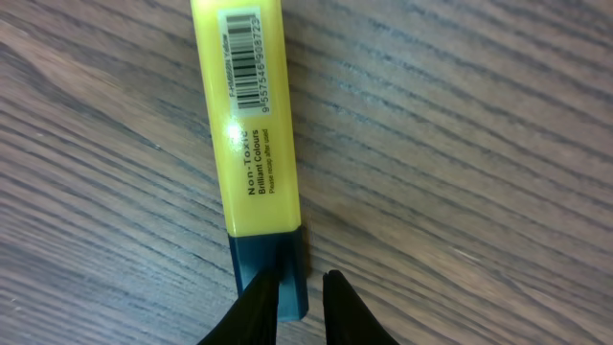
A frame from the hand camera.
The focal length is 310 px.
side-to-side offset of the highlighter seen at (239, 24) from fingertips left by 1.7 centimetres
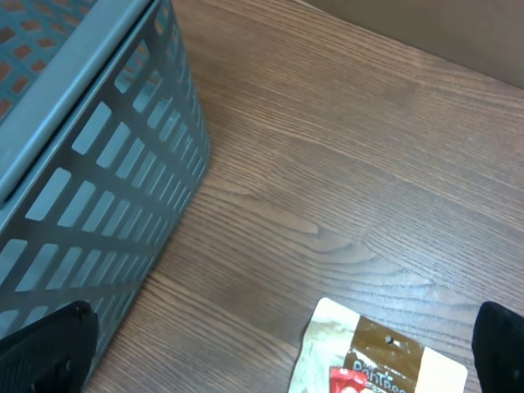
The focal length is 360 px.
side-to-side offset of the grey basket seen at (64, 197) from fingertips left by 10.0 centimetres
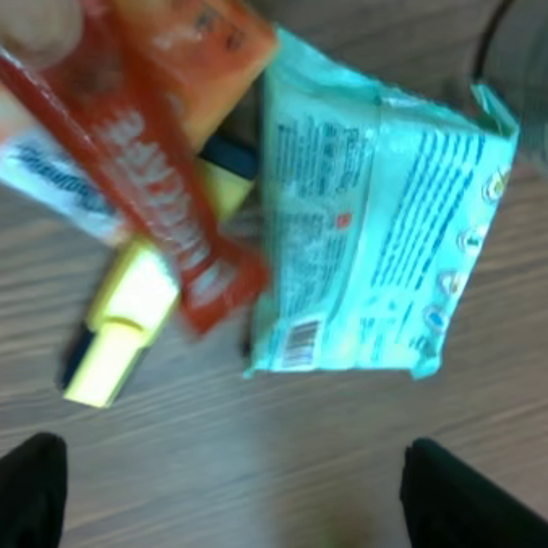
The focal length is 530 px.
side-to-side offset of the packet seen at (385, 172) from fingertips right by 4.1 centimetres
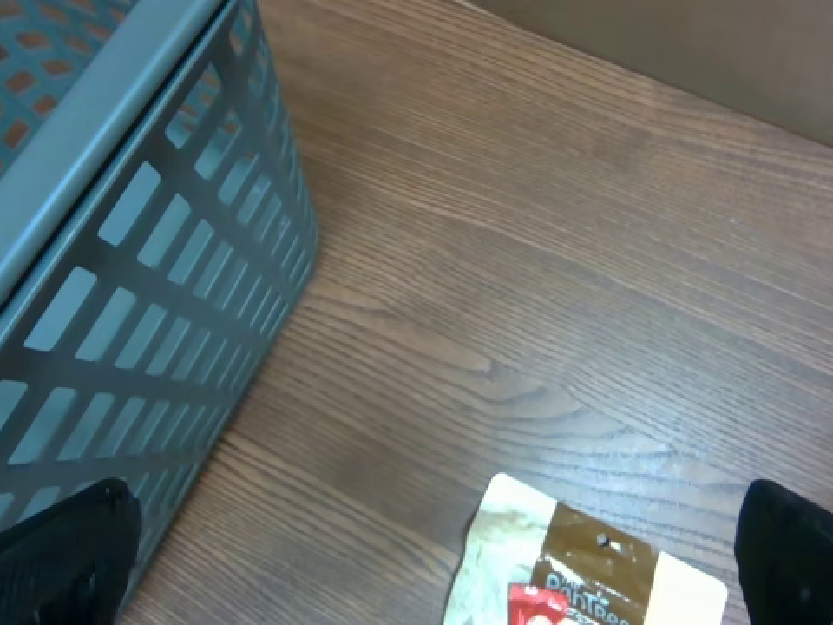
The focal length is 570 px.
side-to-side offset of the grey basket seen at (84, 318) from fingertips left by 10.0 centimetres
